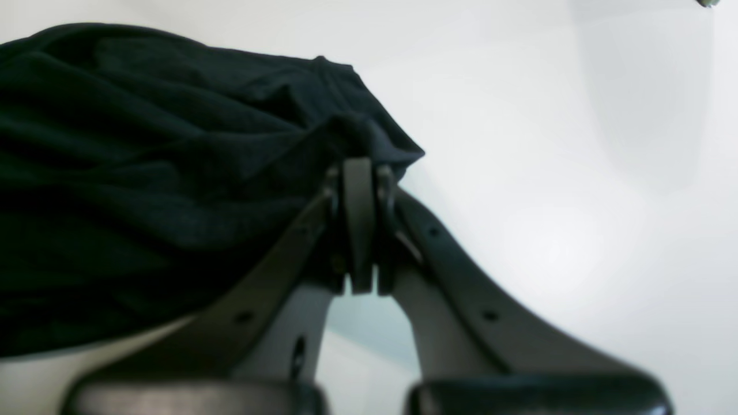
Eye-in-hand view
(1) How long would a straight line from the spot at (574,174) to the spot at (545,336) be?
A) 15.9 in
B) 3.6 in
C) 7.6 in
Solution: C
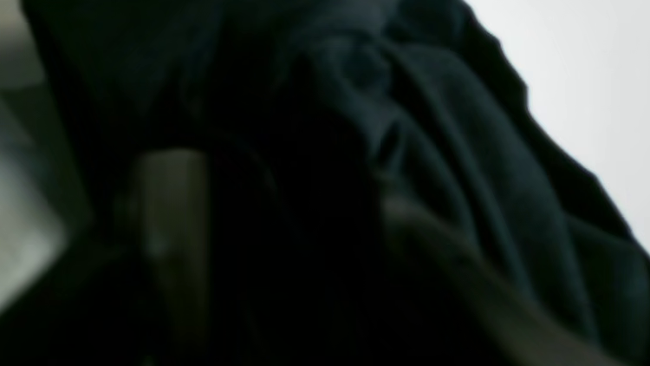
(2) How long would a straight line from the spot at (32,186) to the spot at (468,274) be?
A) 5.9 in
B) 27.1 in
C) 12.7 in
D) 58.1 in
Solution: A
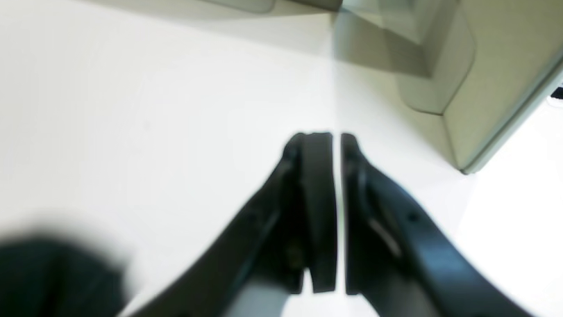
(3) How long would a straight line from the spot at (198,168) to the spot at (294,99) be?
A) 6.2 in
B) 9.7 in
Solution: A
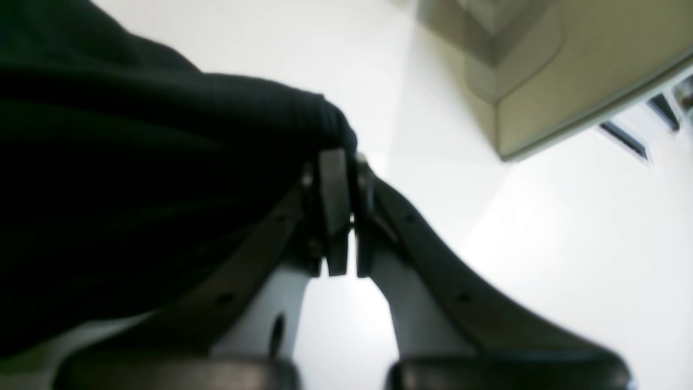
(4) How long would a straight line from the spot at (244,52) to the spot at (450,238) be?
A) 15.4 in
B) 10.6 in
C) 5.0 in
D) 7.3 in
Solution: B
